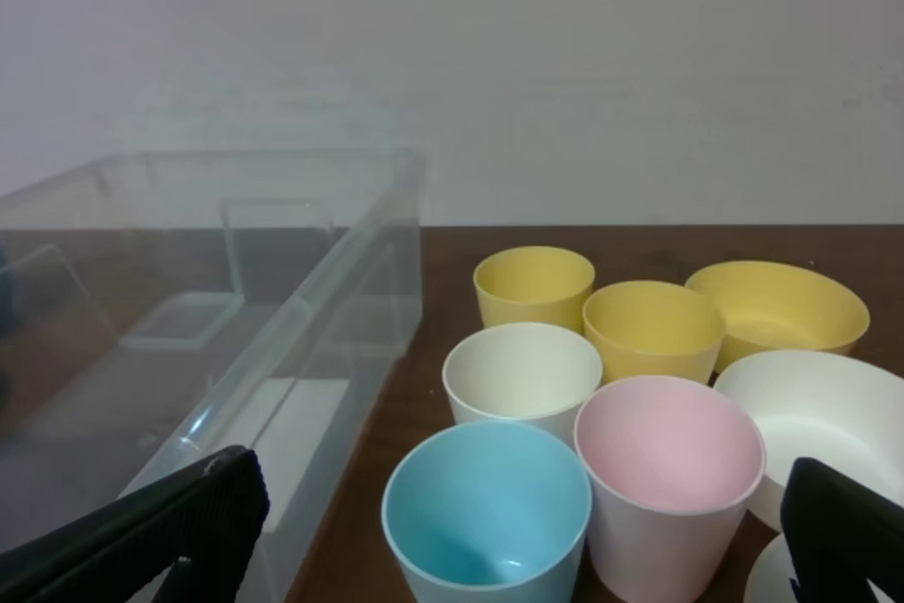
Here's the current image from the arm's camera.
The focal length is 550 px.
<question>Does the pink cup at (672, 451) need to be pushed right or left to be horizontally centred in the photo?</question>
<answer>left</answer>
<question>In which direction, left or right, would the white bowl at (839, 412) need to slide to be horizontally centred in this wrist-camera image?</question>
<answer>left</answer>
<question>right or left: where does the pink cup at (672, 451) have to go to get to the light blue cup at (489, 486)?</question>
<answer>left</answer>
